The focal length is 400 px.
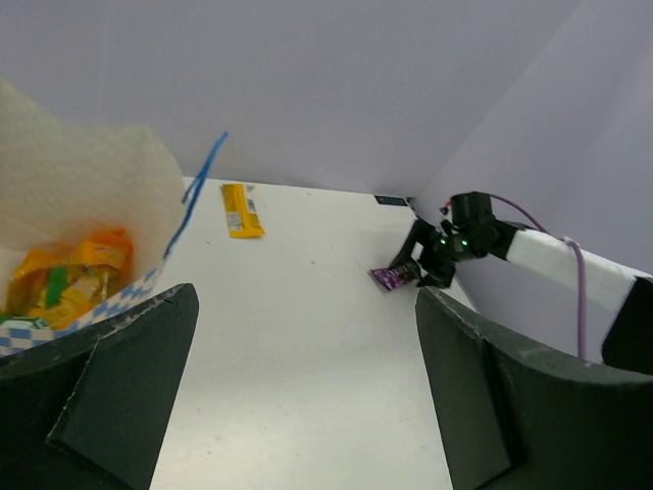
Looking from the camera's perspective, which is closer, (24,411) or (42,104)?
(24,411)

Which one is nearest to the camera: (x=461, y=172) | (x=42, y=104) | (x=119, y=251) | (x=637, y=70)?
(x=119, y=251)

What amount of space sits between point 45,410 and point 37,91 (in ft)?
2.237

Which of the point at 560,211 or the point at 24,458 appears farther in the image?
the point at 560,211

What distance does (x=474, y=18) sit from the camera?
2.428 feet

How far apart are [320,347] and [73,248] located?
39.7 cm

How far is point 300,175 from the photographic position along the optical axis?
91.5 centimetres

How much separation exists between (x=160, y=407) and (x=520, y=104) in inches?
39.19

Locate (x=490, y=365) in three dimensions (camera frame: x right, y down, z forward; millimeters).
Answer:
(36, 25, 84)

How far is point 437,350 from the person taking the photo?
12.3cm

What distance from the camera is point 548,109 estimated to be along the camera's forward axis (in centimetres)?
84.4

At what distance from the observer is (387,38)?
713 millimetres

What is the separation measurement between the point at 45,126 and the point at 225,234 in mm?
388

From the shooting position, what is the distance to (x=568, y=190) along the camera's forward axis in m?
0.814

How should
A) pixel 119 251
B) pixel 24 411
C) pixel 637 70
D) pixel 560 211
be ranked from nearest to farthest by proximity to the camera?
pixel 24 411
pixel 119 251
pixel 637 70
pixel 560 211

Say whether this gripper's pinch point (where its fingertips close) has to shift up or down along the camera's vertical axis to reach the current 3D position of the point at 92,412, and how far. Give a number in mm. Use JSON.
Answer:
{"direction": "down", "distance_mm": 18}

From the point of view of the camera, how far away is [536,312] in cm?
87.3

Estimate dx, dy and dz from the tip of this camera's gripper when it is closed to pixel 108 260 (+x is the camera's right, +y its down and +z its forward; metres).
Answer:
(-0.249, -0.002, 0.333)

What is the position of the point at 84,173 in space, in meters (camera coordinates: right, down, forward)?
(-0.252, -0.082, 0.427)

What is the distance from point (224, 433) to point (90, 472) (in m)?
0.487

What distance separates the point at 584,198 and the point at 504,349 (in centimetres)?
86.8

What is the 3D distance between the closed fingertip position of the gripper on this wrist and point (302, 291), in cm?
59.1

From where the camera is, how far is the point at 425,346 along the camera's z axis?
5.36 inches

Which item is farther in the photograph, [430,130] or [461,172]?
[461,172]

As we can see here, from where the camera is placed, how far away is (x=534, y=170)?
87.2 centimetres

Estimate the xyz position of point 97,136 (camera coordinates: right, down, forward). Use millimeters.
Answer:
(-218, -111, 392)

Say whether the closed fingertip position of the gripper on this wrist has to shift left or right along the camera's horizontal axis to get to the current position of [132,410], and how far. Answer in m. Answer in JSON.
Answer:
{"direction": "left", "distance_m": 0.042}
